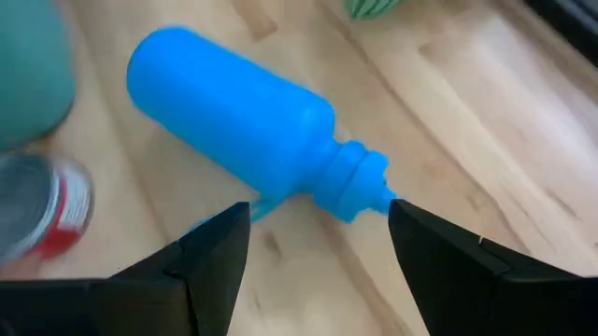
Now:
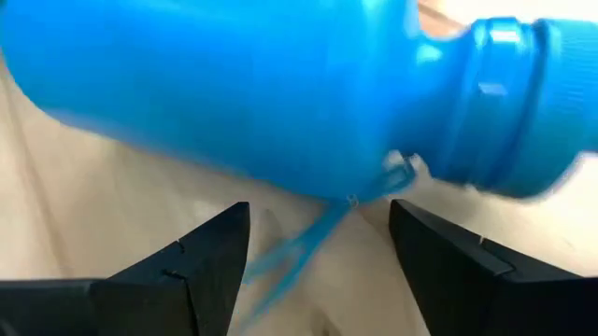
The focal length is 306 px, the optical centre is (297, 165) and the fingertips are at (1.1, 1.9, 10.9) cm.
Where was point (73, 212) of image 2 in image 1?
[145, 161]
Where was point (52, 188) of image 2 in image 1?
[134, 143]
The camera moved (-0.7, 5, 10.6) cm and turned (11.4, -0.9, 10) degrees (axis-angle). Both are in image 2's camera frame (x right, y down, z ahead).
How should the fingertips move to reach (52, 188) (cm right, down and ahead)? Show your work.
Same point in image 1: (134, 143)
Lens distortion: small
With the camera's turn undone = (134, 143) rotated by (-11.4, 0.9, -10) degrees = (142, 232)
Shift in x = 142 - 52 = 90 px
Pixels from centre = 142 - 297 = -155 px
Depth = (focal length * move right - pixels from centre * move ahead) / shift = (306 * (-0.7) - (-155) * 10.6) / 90 = (-214.2 - (-1643)) / 90 = 1428.8 / 90 = 15.9 cm
Right of the camera: about -12.9 cm
Down from the camera: about 1.2 cm
From the fingertips = (right, down, depth) - fingertips = (-12.9, 1.2, 15.9) - (1.1, 1.9, 10.9) = (-14.0, -0.7, 5.0) cm
Between the fingers? no
